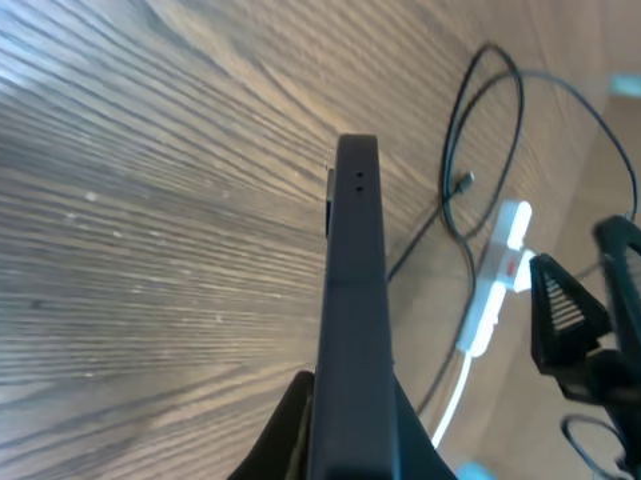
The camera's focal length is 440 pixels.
the point at (x=299, y=130) to the point at (x=78, y=343) dist (centimetres): 15.1
straight-line distance the point at (x=234, y=219) to the point at (x=70, y=262) (centimetres): 8.0
nearer the camera, the point at (x=112, y=207) or the point at (x=299, y=130): point at (x=112, y=207)
line length the point at (x=421, y=83) to the point at (x=116, y=42) (centimetres): 22.6
camera-nearest of the point at (x=70, y=262) and the point at (x=234, y=219): point at (x=70, y=262)
